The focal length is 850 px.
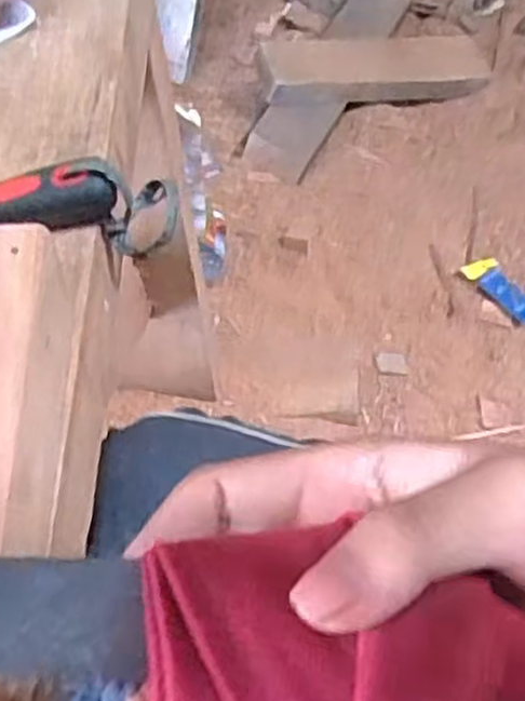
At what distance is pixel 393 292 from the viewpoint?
1345 mm

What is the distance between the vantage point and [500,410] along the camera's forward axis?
4.039 ft

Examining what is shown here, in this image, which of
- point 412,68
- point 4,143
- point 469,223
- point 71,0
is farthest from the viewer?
point 412,68

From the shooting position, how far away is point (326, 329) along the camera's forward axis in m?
1.290

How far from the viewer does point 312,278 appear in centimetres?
135.9

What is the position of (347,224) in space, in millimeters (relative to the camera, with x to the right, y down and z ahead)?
(141, -211, 1410)

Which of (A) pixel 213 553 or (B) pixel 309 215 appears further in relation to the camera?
(B) pixel 309 215

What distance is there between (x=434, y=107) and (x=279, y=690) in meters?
1.492

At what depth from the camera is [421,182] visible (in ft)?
4.836

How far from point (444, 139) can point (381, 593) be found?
1.440 meters

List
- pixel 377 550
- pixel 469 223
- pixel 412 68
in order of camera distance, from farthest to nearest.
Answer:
pixel 412 68
pixel 469 223
pixel 377 550

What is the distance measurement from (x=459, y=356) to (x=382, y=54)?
0.607 meters

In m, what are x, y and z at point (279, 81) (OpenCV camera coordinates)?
(0.028, -0.457, 1.421)

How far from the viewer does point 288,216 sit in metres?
1.415

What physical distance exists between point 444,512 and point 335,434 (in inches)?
37.66

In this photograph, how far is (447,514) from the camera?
19.8 centimetres

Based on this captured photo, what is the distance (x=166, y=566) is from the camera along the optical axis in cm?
20.3

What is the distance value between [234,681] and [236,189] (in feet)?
4.239

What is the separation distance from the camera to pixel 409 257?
4.564ft

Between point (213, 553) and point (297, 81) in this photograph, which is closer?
point (213, 553)

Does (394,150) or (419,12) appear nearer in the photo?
(394,150)

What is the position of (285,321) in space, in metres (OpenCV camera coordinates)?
(0.035, -0.045, 1.292)

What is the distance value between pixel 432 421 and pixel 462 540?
1031mm
